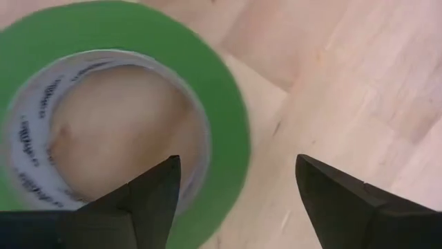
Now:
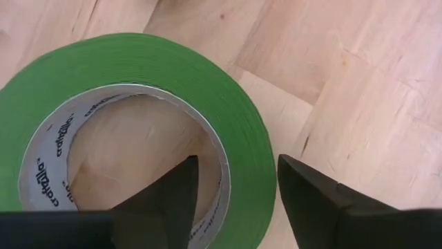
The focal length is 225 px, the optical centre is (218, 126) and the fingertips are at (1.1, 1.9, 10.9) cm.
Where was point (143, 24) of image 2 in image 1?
out of view
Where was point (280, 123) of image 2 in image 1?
[255, 105]
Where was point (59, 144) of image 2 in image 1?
[44, 105]
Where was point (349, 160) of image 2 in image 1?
[314, 145]
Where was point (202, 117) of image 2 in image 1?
[189, 90]
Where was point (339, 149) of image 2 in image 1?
[306, 135]
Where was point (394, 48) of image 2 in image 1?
[361, 49]
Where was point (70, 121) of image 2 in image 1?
[56, 83]
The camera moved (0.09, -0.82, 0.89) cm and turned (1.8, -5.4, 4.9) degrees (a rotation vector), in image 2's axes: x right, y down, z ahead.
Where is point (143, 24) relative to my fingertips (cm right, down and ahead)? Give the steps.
Same point in image 1: out of view, so can't triangulate
Estimated depth ≈ 10.7 cm
Right of the camera = (x - centre x) · depth / focal length = (143 - 218) · 10.7 / 225 = -3.6 cm
Down from the camera = (y - centre y) · depth / focal length = (24 - 126) · 10.7 / 225 = -4.9 cm
Offset = (right, down, depth) - fingertips = (-3.6, -4.9, 10.7) - (1.1, 1.9, 10.9) = (-4.7, -6.8, -0.2) cm
Between the fingers? no
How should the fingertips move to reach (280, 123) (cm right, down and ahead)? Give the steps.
Same point in image 1: (255, 105)
Lens distortion: small
Without the rotation = (255, 105) rotated by (-1.8, 5.4, -4.9) degrees = (275, 108)
Shift in y = 108 - 123 = -15 px
Pixels from centre = 108 - 126 = -18 px
Depth = (focal length · move down - pixels from centre · move ahead) / shift = (225 · (-0.82) - (-18) · 0.89) / (-15) = (-184.5 - (-16.02)) / (-15) = -168.48 / (-15) = 11.2 cm
Right of the camera = (x - centre x) · depth / focal length = (280 - 218) · 11.2 / 225 = 3.1 cm
Down from the camera = (y - centre y) · depth / focal length = (123 - 126) · 11.2 / 225 = -0.1 cm
Offset = (right, down, depth) - fingertips = (3.1, -0.1, 11.2) - (1.1, 1.9, 10.9) = (2.0, -2.0, 0.3) cm
Between the fingers? maybe
